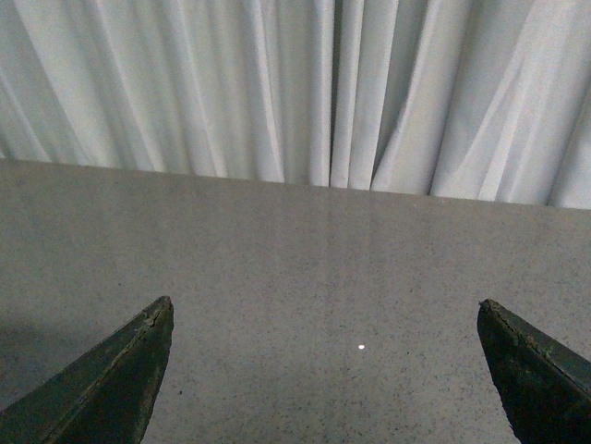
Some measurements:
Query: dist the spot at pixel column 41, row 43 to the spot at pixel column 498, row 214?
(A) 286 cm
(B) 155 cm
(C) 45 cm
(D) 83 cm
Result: D
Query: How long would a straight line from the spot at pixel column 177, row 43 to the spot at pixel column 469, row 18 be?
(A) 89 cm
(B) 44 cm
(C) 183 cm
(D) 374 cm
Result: B
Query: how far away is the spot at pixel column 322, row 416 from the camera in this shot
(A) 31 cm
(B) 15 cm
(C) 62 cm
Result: A
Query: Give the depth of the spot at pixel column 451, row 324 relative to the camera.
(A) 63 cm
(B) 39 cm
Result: B
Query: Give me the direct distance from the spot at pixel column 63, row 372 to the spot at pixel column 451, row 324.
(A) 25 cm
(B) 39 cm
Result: B
